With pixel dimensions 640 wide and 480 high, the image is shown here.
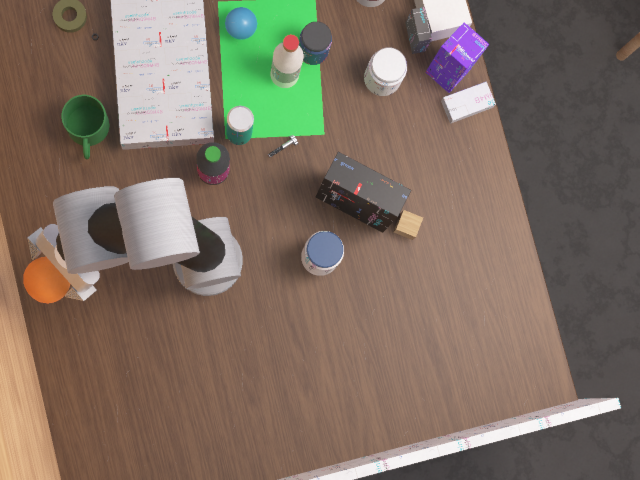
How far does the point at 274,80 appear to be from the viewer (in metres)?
2.60

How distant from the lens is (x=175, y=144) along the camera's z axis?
8.432 ft

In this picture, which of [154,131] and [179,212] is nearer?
[179,212]

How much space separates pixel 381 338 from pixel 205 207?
45.1 centimetres

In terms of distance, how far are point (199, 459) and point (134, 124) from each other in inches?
27.01

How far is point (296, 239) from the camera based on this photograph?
2.58m

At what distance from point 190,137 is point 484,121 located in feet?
2.04

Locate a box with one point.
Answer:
[362, 193]

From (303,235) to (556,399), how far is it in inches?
24.47

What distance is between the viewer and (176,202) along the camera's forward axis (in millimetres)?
1891

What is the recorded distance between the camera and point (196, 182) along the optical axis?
8.463 ft

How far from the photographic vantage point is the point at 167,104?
2537 millimetres

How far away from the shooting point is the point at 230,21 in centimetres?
257.1

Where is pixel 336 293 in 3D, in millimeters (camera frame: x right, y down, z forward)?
(34, 110, 2572)

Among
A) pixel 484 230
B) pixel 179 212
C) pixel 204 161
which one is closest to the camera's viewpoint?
pixel 179 212

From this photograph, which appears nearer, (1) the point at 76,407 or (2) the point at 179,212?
(2) the point at 179,212

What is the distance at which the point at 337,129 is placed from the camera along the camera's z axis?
261.8cm

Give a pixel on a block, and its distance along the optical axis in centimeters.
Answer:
(408, 225), 255.9 centimeters

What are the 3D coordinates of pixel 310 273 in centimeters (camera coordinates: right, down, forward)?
(-2.0, 6.9, 257.3)
